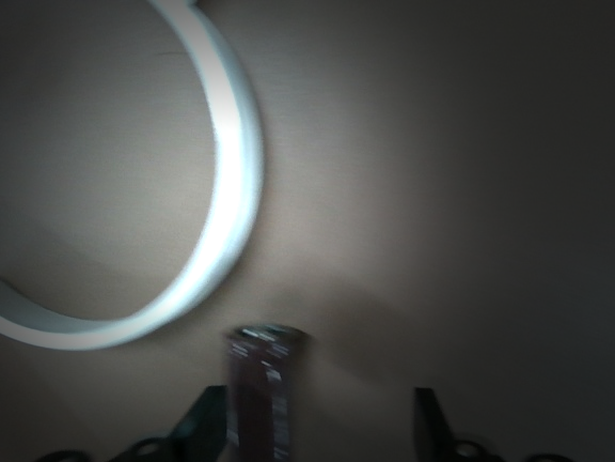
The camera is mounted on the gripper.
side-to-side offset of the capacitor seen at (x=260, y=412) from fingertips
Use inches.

Left: 1.0 inches

